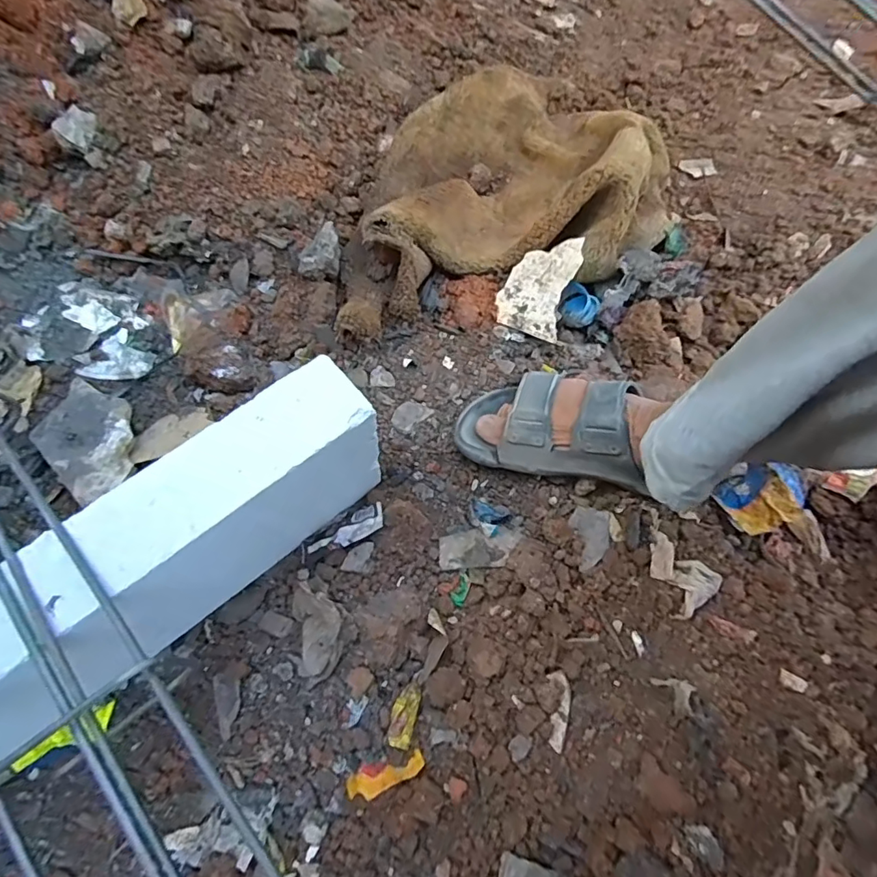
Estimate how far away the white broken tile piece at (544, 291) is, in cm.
70.2
